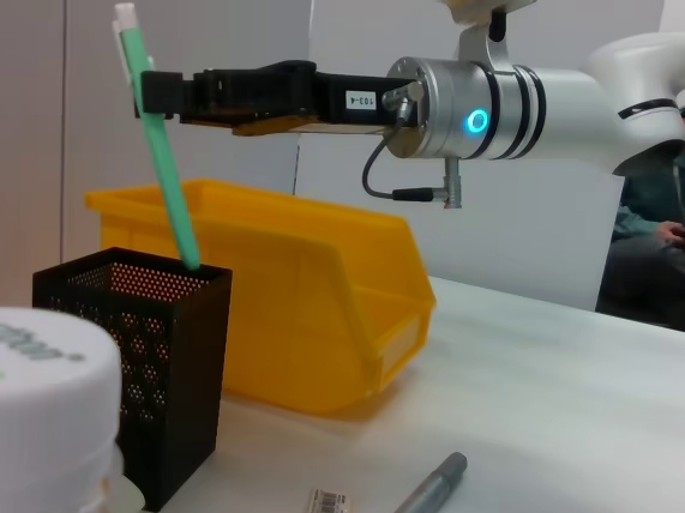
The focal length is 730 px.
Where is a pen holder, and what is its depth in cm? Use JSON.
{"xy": [163, 312], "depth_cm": 33.5}
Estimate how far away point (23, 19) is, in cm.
51.7
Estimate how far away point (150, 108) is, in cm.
35.5
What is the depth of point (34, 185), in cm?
55.9
